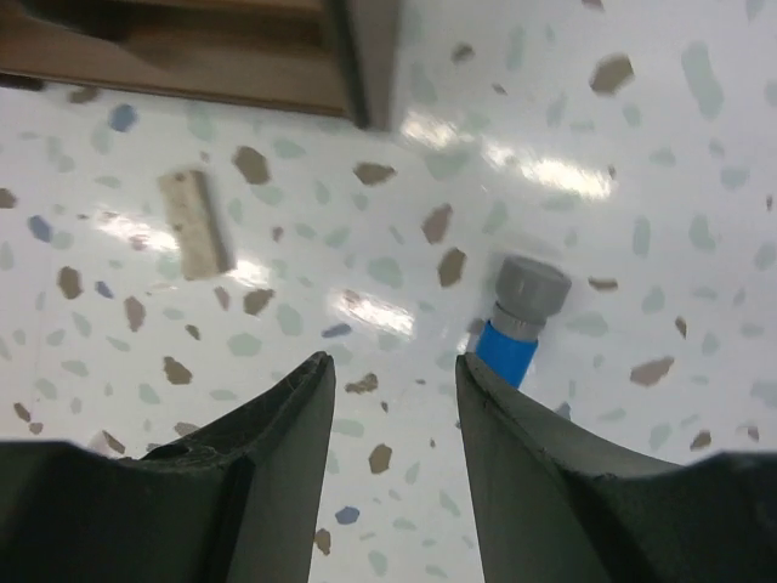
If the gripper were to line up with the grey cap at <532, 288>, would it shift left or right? Easy: right.
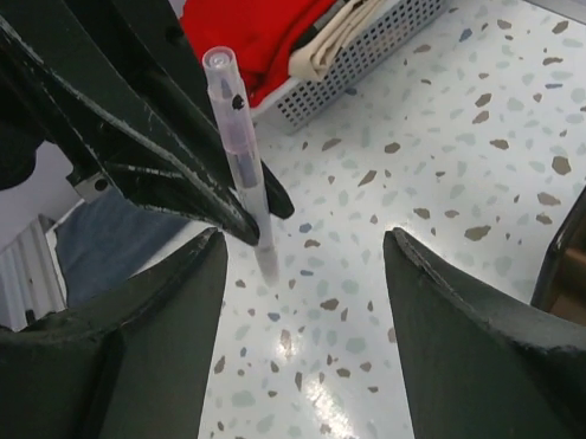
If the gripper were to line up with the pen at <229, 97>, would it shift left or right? Easy: left.
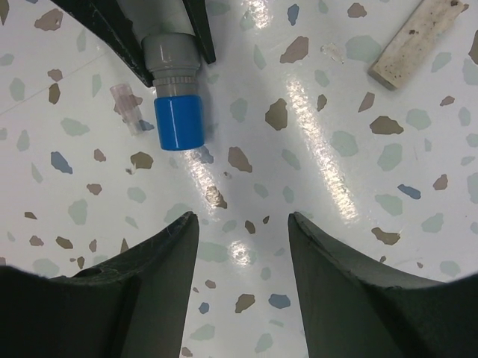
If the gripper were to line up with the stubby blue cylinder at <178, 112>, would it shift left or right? Easy: left.
